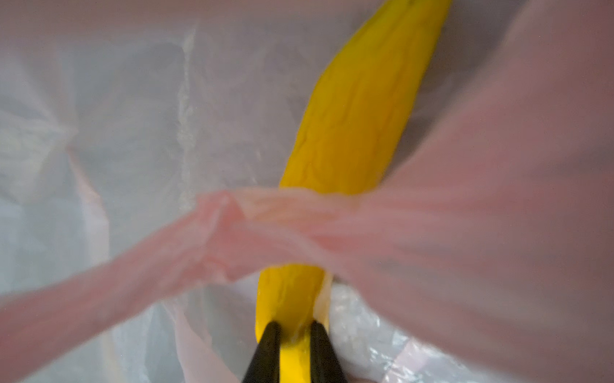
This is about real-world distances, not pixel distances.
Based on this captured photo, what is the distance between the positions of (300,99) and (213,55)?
0.142ft

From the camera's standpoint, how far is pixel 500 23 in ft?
0.21

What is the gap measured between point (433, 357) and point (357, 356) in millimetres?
33

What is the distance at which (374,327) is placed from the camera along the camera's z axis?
11.0 centimetres

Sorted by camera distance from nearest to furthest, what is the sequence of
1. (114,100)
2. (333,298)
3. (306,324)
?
1. (306,324)
2. (333,298)
3. (114,100)

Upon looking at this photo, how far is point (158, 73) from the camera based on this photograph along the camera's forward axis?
0.12 metres

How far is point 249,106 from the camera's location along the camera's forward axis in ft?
0.33

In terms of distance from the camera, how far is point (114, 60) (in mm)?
131

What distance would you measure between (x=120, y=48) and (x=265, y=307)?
14.3 centimetres

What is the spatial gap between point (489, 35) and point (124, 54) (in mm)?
158

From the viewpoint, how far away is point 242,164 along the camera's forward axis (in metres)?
0.11

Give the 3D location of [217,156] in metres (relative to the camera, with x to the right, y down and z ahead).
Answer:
(-0.044, -0.016, 0.119)

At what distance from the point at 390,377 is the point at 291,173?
0.10 metres

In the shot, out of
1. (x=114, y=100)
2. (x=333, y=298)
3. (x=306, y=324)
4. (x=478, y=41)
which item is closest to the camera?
(x=478, y=41)

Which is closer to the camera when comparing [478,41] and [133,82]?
[478,41]

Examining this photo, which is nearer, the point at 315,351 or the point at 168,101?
the point at 315,351

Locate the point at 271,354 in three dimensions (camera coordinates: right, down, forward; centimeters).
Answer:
(-1.2, 5.0, 7.9)

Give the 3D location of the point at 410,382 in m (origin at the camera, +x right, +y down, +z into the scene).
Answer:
(0.046, 0.081, 0.111)

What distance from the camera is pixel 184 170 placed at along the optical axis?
135mm

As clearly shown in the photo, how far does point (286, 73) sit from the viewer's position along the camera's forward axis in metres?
0.09

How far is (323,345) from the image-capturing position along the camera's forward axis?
0.08 metres

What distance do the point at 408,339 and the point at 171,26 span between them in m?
0.17

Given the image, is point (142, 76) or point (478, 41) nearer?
point (478, 41)
